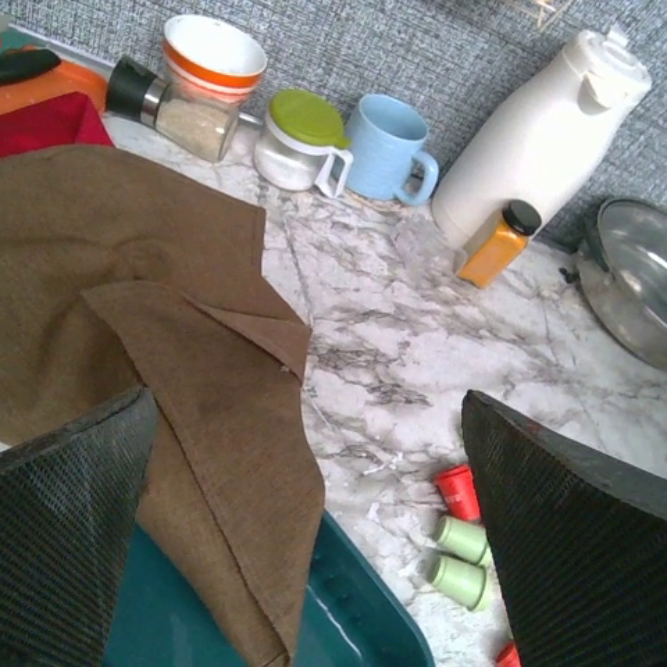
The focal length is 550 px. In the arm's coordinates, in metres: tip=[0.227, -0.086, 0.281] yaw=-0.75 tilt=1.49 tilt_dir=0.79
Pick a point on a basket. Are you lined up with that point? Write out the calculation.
Basket: pixel (357, 623)
Spot straight below the gripper: (168, 563)
Error right in the image ~ 0.141 m
Error up in the image ~ -0.021 m
Image right, in the arm's axes = (cos(yaw), sin(yaw)) = (cos(-0.75), sin(-0.75)) = (0.732, -0.682)
Image up, in the arm's axes = (-sin(yaw), cos(yaw)) = (0.682, 0.732)
Move = error right * image right + error up * image up = 0.141 * (0.732, -0.682) + (-0.021) * (0.682, 0.732) = (0.089, -0.112) m
Target = tip + move = (0.227, -0.086) + (0.089, -0.112) = (0.316, -0.198) m
Distance to move = sqrt(0.089**2 + (-0.112)**2) = 0.143 m
Lined up (within 0.02 m)? 0.143 >= 0.02, so no
